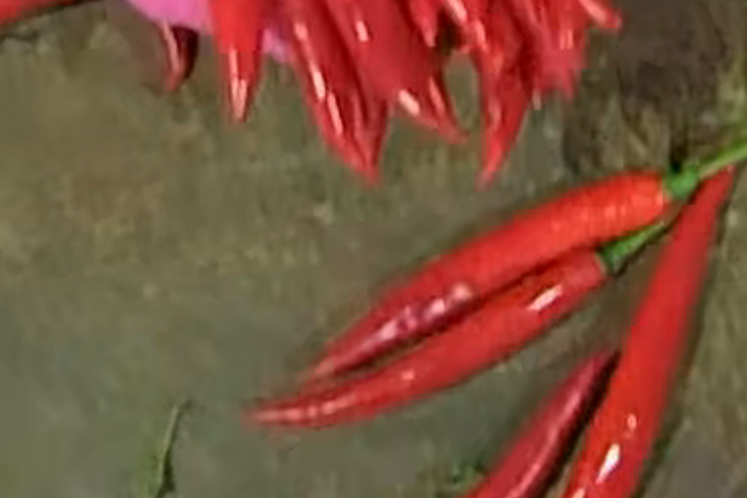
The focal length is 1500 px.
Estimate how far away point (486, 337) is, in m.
0.474
